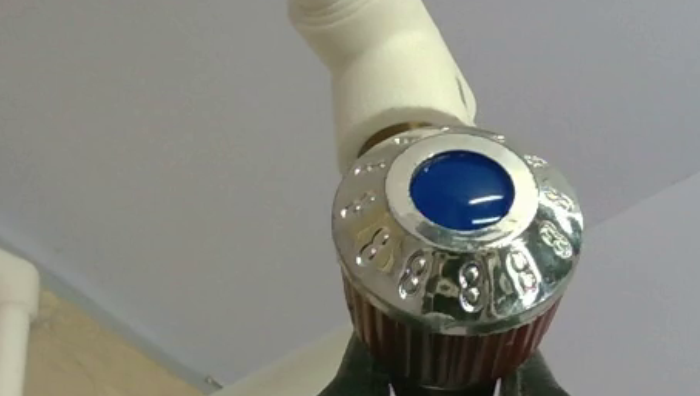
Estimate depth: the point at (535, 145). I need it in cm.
The point at (535, 145) is at a depth of 58.9 cm.

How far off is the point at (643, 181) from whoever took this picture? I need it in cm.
The point at (643, 181) appears at a camera distance of 62.2 cm.

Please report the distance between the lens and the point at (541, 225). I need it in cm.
From the viewpoint of this photo, the point at (541, 225) is 9.7 cm away.

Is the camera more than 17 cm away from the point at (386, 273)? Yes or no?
No

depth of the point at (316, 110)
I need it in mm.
The z-distance from the camera to the point at (316, 110) is 552 mm.

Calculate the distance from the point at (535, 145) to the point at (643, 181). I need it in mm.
The distance separating the point at (535, 145) and the point at (643, 181) is roughly 127 mm.

